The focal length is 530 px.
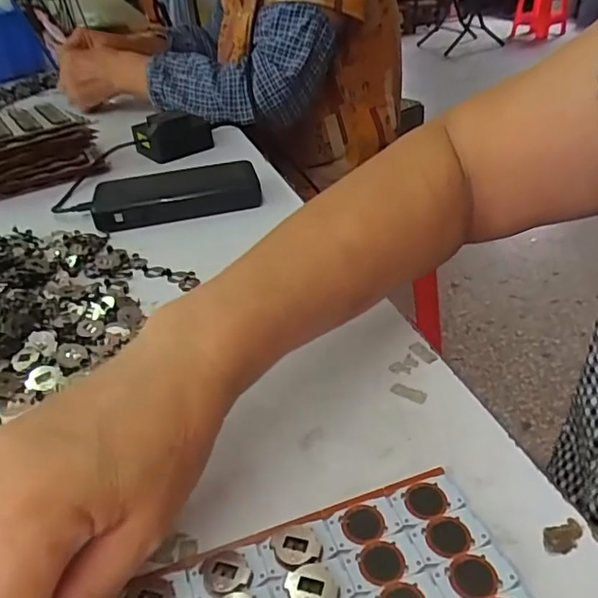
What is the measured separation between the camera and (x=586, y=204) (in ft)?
0.930

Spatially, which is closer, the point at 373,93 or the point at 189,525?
the point at 189,525

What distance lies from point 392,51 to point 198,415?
2.641 ft

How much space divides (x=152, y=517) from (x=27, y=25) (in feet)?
3.518

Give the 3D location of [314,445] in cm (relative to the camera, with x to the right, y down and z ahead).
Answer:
(0.8, 7.5, 27.2)

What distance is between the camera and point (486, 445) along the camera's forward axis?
0.260 metres

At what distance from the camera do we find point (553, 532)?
22.3 centimetres

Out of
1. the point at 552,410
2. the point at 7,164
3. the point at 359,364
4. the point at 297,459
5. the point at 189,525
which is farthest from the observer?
the point at 552,410

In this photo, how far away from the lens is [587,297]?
1550mm

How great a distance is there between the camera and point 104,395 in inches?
7.84

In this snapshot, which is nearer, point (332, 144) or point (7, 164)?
point (7, 164)

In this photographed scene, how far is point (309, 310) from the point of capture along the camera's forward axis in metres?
0.249

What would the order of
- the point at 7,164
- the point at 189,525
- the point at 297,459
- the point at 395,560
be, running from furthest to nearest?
1. the point at 7,164
2. the point at 297,459
3. the point at 189,525
4. the point at 395,560

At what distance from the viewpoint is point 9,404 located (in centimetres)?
31.1

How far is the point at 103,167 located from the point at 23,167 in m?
0.082

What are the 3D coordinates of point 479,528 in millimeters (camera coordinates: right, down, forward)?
(76, 96, 224)

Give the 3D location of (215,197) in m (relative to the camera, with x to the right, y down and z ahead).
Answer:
(-0.077, -0.094, 0.493)

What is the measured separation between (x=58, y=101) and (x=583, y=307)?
1.426 meters

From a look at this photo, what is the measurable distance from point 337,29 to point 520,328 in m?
1.075

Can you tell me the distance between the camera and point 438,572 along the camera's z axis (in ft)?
0.692

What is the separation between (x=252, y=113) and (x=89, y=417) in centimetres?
58.8

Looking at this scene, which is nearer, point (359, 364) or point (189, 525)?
point (189, 525)

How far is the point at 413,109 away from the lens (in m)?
2.161
